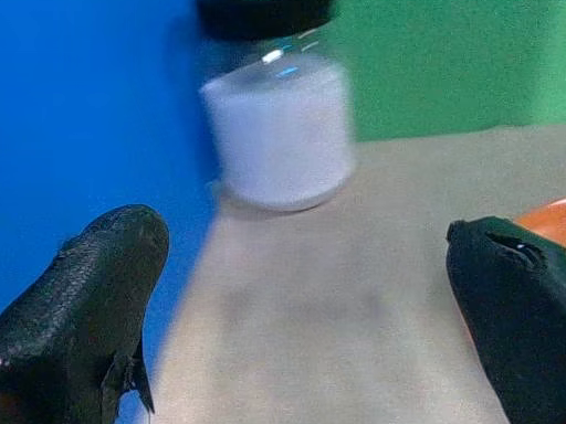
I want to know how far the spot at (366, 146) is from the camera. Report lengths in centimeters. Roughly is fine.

Roughly 42 cm from the viewpoint.

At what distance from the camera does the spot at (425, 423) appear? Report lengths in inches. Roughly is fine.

8 in or so.

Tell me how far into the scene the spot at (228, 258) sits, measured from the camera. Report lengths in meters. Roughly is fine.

About 0.33 m.

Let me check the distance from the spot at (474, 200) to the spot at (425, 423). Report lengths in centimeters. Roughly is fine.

18 cm or so.

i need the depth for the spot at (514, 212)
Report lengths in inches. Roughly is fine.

Maybe 13 in.

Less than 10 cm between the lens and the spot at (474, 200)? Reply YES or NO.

NO.

